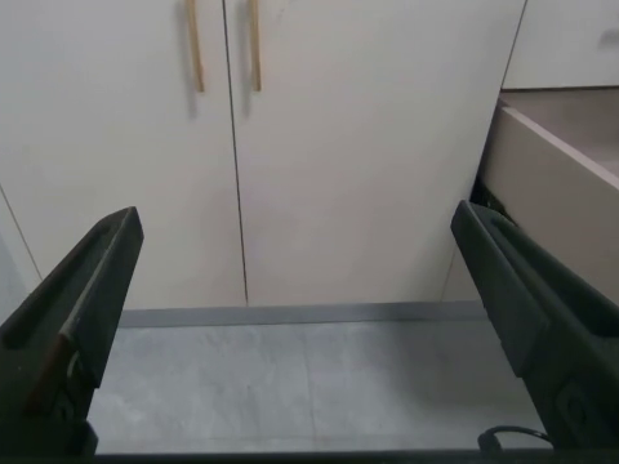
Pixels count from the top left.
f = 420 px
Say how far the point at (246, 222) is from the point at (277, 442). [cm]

42.9 centimetres

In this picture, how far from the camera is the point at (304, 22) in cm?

57.9 centimetres

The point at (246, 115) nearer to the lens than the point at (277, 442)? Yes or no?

Yes

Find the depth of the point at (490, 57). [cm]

63.8 centimetres

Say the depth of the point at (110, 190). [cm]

70.1 centimetres

